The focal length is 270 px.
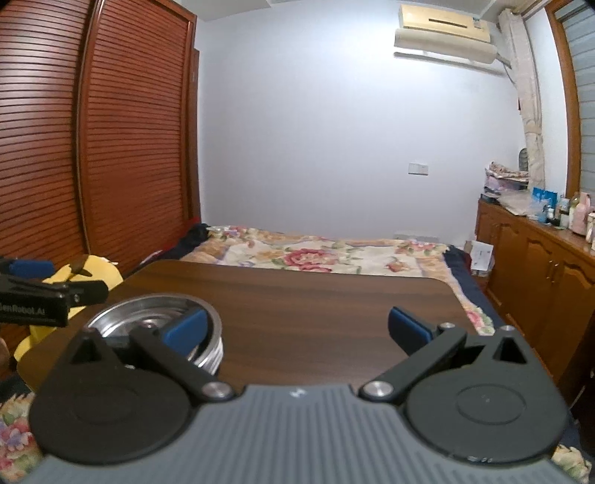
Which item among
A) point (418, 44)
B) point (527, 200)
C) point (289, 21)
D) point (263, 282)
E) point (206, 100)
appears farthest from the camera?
point (206, 100)

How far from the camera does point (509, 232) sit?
142.8 centimetres

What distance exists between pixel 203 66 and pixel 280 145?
1124 millimetres

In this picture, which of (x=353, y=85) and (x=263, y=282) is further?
(x=353, y=85)

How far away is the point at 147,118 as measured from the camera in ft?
3.38

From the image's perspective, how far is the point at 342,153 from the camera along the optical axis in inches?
82.49

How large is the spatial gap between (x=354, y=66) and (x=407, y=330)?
231.2 cm

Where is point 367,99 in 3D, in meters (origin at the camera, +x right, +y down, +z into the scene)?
(0.536, -1.155, 1.916)

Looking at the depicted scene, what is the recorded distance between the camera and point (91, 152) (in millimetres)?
760

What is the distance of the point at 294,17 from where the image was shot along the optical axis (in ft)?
5.83

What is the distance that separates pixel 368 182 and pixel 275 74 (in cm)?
120.4

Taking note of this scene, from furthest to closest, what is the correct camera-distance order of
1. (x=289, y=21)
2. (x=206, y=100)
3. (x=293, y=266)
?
(x=206, y=100), (x=289, y=21), (x=293, y=266)

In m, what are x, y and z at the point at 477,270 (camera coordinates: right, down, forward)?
(1.313, 0.185, 1.732)

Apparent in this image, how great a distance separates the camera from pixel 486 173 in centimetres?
184.1

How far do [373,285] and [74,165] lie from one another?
1033mm

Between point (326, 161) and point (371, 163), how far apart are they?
0.36 m

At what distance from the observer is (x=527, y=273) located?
118.1cm

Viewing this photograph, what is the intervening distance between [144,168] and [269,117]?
1.33m

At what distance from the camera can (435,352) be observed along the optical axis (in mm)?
71

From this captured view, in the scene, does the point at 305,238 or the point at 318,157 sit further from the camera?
the point at 318,157

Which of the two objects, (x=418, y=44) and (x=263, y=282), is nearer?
(x=263, y=282)

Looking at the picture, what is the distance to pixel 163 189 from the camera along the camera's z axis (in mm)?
1236

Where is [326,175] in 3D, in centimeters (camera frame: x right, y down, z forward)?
(21.7, -56.4, 217.0)
